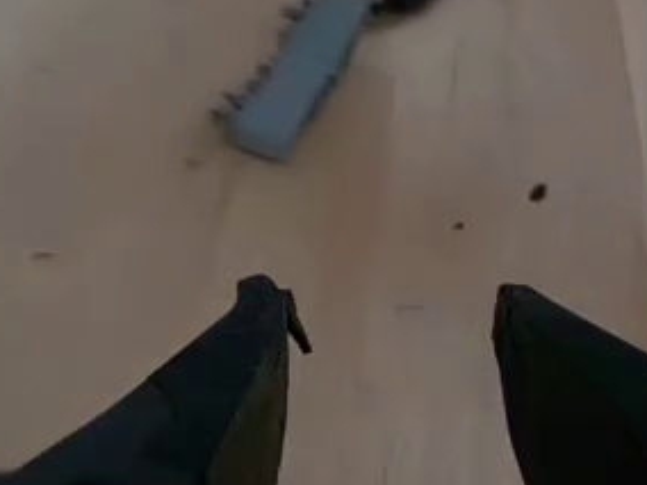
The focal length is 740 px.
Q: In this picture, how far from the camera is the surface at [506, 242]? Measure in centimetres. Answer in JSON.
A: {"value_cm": 22.3}
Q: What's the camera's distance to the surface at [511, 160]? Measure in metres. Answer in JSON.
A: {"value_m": 0.241}
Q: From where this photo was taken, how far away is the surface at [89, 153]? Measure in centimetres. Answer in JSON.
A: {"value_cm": 22.3}
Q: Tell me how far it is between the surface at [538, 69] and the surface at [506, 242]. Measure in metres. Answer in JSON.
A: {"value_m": 0.082}
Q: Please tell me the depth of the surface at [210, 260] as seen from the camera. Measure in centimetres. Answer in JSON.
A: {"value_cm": 20.7}
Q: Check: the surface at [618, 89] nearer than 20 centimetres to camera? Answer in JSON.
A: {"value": false}
